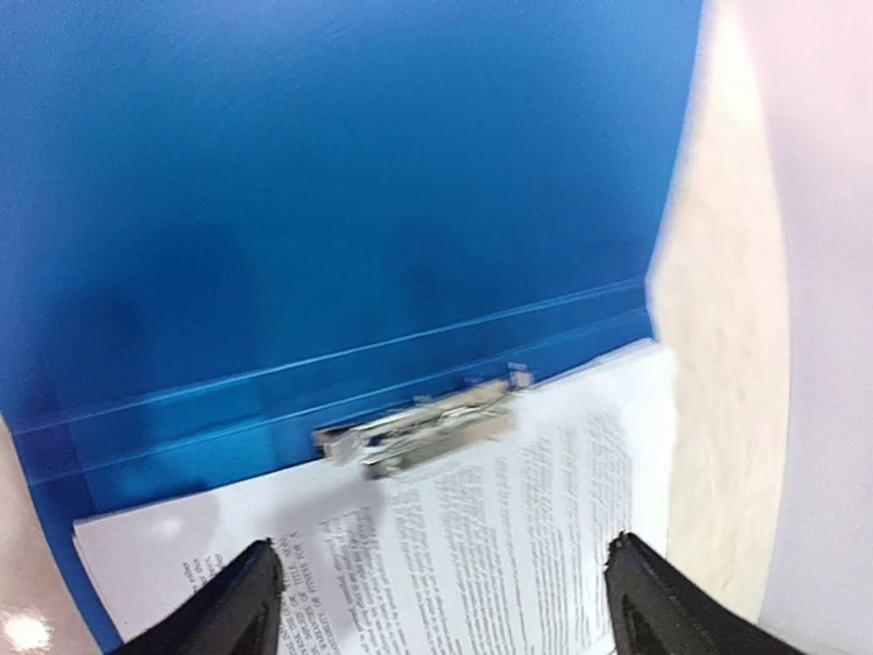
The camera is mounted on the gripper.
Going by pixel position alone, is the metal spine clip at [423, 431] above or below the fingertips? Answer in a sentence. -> In the 2D image, the metal spine clip at [423, 431] is above the fingertips.
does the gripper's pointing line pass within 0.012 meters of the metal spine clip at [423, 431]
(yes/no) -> No
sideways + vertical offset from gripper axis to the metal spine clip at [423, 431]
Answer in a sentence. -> In the tool frame, pointing the fingers straight at the metal spine clip at [423, 431] calls for a shift of 0.7 centimeters to the left and 2.7 centimeters down.
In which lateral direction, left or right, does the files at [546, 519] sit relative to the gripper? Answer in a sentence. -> In the photo, the files at [546, 519] is found to the right of the gripper.
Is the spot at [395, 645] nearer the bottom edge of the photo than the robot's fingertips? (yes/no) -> Yes.
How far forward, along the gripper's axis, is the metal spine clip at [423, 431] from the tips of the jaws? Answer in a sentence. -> Only counting the approach direction, the metal spine clip at [423, 431] is forward of the fingertip plane by 8.5 centimeters.
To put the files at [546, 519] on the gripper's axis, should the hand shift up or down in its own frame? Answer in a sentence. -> For pointing at the files at [546, 519], the required vertical shift in the tool frame is down.
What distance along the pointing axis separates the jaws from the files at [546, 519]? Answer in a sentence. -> Along where the gripper points, the separation between its tips and the files at [546, 519] is 9.4 centimeters.
